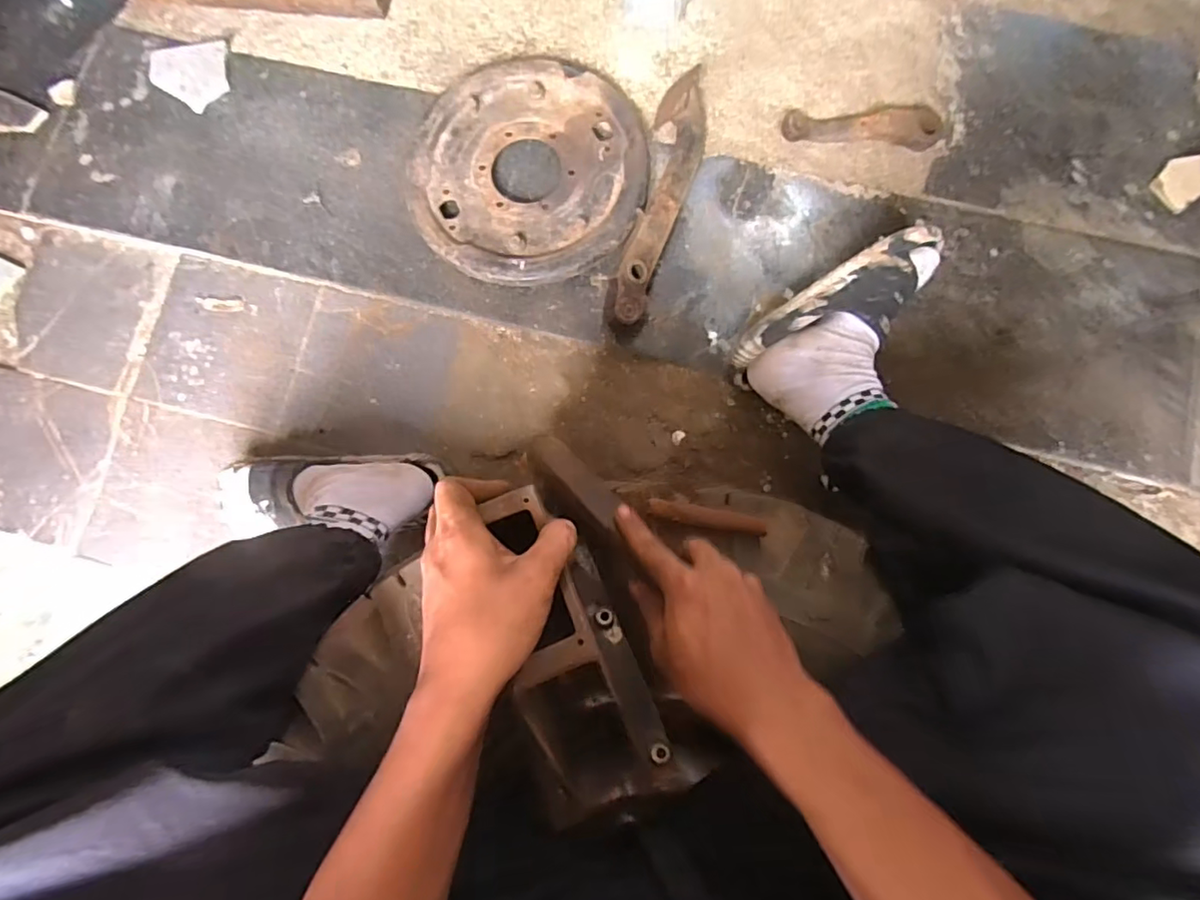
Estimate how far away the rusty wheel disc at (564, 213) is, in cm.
73.7
